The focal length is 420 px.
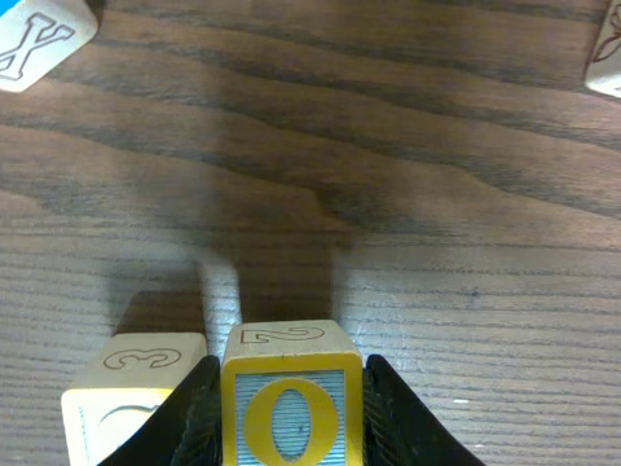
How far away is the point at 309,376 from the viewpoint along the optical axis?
81mm

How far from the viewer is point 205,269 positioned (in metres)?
0.122

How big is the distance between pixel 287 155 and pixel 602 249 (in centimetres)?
9.5

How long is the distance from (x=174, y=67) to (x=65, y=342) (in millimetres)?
88

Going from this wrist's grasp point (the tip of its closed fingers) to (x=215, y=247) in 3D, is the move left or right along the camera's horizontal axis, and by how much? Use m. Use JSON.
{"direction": "left", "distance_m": 0.021}

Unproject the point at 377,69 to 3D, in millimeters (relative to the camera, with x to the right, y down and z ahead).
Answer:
(18, -44, 113)

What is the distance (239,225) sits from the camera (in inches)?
4.71

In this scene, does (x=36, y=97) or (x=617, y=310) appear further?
(x=617, y=310)

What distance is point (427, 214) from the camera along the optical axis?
122 mm

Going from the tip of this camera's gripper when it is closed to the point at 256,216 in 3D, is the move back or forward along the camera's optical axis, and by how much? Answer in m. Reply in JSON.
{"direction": "forward", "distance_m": 0.025}

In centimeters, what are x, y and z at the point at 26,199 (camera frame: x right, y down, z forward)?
(-8.2, -1.0, 11.5)

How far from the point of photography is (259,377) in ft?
0.262

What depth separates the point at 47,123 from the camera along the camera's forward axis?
11.1cm

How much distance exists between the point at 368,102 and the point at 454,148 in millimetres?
27

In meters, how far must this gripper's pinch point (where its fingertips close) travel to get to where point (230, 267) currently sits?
0.040

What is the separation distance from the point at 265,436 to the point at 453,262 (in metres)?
0.074

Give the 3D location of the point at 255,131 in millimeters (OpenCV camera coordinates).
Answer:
(-15, -28, 115)

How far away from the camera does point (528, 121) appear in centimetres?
11.8

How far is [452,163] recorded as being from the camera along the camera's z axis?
11.9 centimetres

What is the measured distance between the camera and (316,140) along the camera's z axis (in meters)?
0.116

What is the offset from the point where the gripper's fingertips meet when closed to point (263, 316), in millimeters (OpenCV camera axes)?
(-7, -9, 31)

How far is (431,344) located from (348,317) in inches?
1.06

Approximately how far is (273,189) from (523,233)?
0.073 meters
